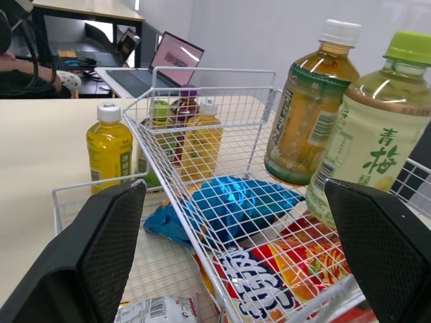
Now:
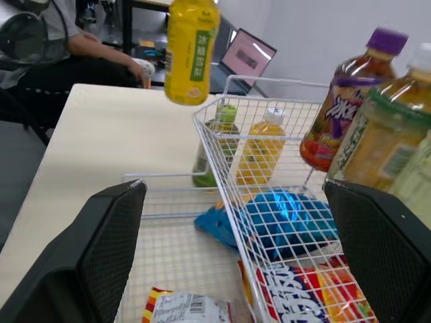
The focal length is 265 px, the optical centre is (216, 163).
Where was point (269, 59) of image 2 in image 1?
[198, 60]
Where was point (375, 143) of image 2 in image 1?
[301, 114]
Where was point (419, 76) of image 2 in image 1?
[327, 49]
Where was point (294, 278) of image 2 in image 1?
[250, 257]
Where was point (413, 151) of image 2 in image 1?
[333, 115]
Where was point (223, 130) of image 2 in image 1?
[157, 126]
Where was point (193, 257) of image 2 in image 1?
[147, 262]
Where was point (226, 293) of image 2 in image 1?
[187, 290]
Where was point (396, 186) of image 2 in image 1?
[326, 150]
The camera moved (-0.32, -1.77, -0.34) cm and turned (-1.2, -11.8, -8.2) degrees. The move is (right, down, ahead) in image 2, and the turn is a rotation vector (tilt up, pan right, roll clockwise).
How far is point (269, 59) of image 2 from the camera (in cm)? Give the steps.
Same point in image 1: (198, 60)
Lens distortion: small
Without the rotation = (198, 60) rotated by (1.2, 11.8, 8.2) degrees = (268, 55)
Disparity in y = 55 − 59 = -4 px, too small to triangulate
Depth by eye ≈ 114.2 cm
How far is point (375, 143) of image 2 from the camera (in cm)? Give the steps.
Same point in image 1: (301, 114)
Lens distortion: small
Without the rotation = (301, 114) rotated by (1.2, 11.8, 8.2) degrees = (374, 121)
Disparity in y = 121 − 143 = -22 px
Pixels from centre = 121 − 163 = -42 px
Depth = (focal length × move down − pixels from centre × move ahead) / disparity = (265 × (-1.77) − (-42) × (-0.34)) / (-22) = (-469.05 − 14.28) / (-22) = -483.33 / (-22) = 22.0 cm
